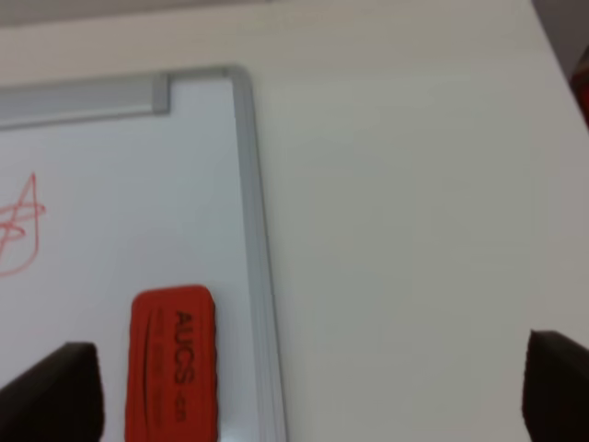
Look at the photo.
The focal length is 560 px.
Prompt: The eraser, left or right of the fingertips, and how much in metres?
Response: left: 0.075

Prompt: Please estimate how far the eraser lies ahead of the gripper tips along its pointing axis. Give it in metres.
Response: 0.202

